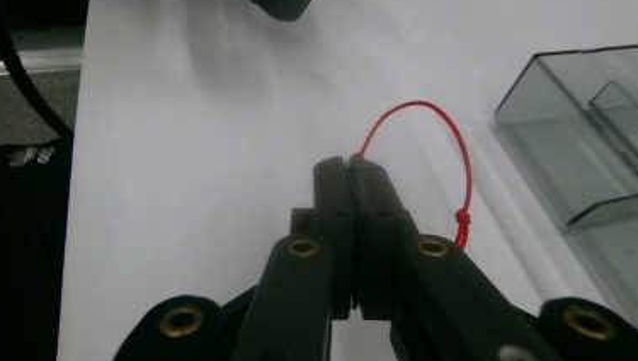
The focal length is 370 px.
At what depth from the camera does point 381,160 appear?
0.168 metres

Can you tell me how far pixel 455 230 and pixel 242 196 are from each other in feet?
0.288

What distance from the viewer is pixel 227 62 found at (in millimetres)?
193

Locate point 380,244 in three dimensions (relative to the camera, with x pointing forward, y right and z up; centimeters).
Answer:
(8.0, 1.3, -1.4)

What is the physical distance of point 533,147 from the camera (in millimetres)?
183

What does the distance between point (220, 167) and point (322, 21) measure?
12.0 cm

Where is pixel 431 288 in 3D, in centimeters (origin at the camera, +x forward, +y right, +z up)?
(6.2, 1.9, -1.8)

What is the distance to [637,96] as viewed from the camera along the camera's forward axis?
20.4cm

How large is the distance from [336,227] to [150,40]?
0.556ft

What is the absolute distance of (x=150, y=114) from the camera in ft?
0.548

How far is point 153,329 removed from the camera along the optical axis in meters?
0.056

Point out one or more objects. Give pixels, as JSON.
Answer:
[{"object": "thin red cord", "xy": [455, 130]}]

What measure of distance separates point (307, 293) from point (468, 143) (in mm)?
146

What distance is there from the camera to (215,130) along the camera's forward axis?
0.167 m

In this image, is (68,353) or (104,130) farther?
(104,130)

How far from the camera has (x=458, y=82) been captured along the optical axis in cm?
20.5

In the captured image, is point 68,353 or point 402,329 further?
point 68,353
